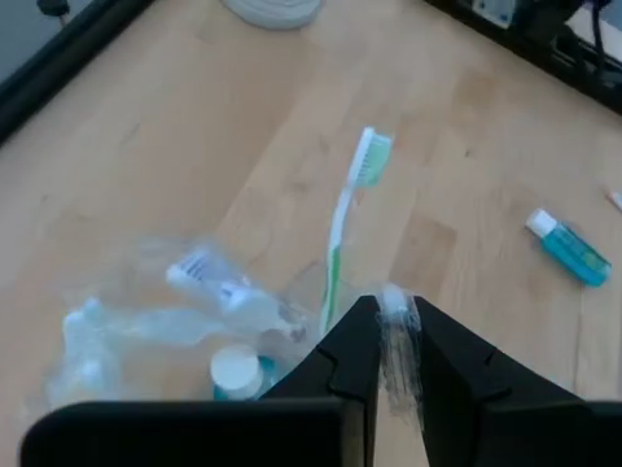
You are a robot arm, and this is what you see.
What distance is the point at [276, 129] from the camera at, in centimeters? 37.8 centimeters
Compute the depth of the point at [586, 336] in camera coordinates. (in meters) 0.362 meters
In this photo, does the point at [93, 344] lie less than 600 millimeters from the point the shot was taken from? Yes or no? yes
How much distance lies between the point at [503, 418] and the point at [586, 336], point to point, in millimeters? 394 millimeters
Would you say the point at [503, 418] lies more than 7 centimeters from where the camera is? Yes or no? no
